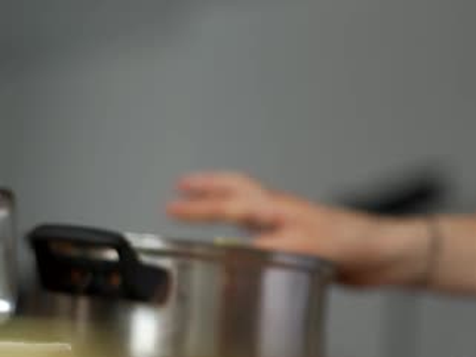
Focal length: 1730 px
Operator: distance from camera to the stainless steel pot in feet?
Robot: About 4.1 feet from the camera.
